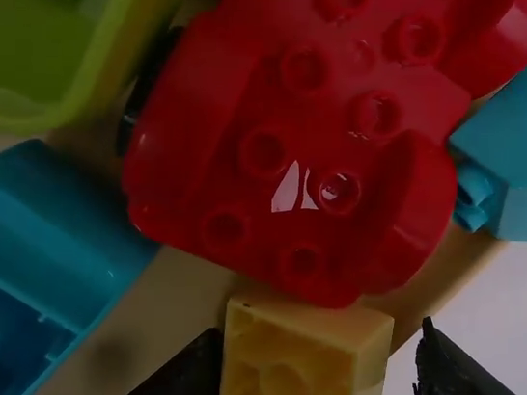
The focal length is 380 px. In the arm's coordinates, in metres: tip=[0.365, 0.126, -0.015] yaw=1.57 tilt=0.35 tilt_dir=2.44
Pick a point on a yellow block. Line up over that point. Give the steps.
Yellow block: at (289, 389)
Going straight down, the gripper lands at: (319, 350)
Gap right in the image ≈ -0.010 m
Gap up in the image ≈ 0.004 m
Image right, in the arm's axes = (cos(yaw), sin(yaw)) = (cos(1.57), sin(1.57)) = (0.001, 1.000)
Image up, in the arm's axes = (-sin(yaw), cos(yaw)) = (-1.000, 0.001)
Move = gap right × image right + gap up × image up = -0.010 × (0.001, 1.000) + 0.004 × (-1.000, 0.001) = (-0.004, -0.010) m
Target = tip + move = (0.365, 0.126) + (-0.004, -0.010) = (0.361, 0.116) m
Length of the move = √((-0.004)² + (-0.010)²) = 0.011 m
Lined up before moving (within 0.02 m)? 0.011 < 0.02, so yes
